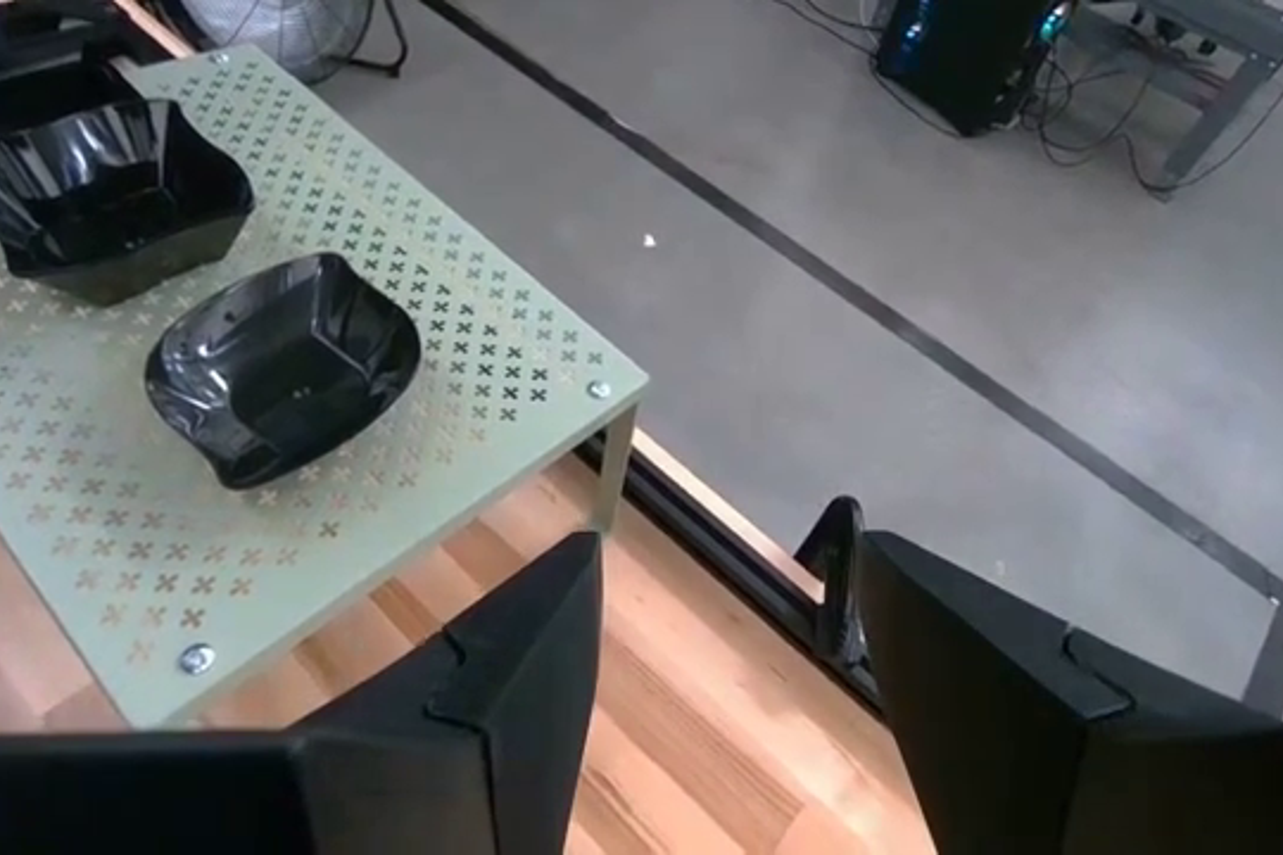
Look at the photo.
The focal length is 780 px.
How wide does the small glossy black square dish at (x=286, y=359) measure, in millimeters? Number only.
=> 87
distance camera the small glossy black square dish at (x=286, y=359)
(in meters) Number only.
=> 0.30
